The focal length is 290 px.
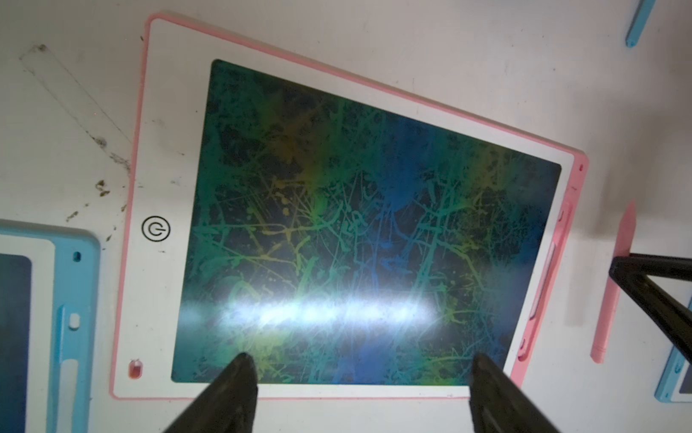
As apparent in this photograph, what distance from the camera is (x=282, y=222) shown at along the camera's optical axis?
0.554 ft

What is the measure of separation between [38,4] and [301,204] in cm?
14.1

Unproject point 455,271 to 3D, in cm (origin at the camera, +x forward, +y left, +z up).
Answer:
(20.0, -7.8, -3.6)

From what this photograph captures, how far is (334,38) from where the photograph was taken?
15.5 centimetres

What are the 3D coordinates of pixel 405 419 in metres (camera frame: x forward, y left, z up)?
(0.218, -0.045, -0.142)

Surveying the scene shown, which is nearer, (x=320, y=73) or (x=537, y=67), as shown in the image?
(x=320, y=73)

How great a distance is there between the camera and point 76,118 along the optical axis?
14.2 centimetres

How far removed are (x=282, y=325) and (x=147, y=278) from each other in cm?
7.7

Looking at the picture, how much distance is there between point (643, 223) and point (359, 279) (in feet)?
0.833

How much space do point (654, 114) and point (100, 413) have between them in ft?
1.397

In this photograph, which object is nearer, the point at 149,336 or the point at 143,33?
the point at 143,33

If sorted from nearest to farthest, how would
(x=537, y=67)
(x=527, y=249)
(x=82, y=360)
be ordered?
(x=82, y=360)
(x=537, y=67)
(x=527, y=249)

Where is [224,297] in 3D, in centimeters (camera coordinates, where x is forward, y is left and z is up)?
(17.1, 6.9, -4.3)

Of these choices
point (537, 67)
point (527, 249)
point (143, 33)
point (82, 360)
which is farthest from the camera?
point (527, 249)

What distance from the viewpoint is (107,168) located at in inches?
5.84

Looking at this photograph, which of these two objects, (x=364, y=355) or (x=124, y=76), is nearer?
(x=124, y=76)

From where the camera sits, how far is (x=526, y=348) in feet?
0.752

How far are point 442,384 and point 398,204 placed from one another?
13.7cm

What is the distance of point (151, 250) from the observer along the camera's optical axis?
0.518 ft

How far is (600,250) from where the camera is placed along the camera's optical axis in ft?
0.742

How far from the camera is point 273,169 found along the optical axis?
0.531 feet

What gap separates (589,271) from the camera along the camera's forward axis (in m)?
0.228
